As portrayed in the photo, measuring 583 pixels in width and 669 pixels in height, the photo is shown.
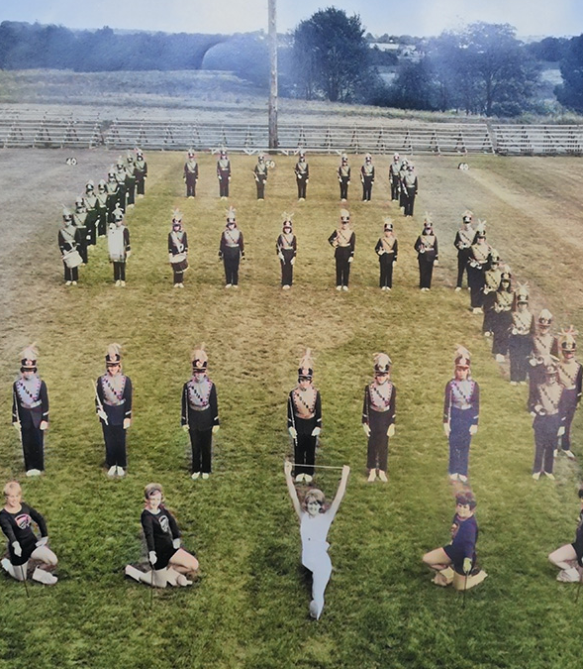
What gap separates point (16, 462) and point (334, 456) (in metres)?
4.03

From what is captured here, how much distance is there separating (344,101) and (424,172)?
439cm

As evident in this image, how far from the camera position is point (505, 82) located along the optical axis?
2946 centimetres

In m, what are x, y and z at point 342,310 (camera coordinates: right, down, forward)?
(1.03, -0.47, 15.02)

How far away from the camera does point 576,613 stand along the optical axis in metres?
6.81

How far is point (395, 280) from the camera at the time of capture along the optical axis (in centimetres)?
1687

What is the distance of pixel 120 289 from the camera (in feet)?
52.7

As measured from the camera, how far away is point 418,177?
2998 cm

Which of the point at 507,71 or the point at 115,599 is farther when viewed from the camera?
the point at 507,71

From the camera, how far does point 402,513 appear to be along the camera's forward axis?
8.40 m

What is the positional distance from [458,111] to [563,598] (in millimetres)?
27893

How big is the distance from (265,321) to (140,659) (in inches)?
343

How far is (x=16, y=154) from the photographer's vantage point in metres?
34.1

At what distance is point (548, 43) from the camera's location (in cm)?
2393

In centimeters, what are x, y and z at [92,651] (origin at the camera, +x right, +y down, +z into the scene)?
(-170, 271, 642)

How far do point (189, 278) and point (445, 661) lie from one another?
11730mm

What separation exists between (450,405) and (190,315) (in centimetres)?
701

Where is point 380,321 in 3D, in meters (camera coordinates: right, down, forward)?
(1.71, -0.25, 14.47)

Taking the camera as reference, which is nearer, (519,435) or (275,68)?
(519,435)

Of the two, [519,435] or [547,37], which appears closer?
[519,435]

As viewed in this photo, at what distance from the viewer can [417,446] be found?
393 inches

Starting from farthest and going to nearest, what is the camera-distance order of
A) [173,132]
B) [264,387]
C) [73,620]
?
1. [173,132]
2. [264,387]
3. [73,620]

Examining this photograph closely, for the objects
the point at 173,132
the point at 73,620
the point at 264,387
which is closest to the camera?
the point at 73,620
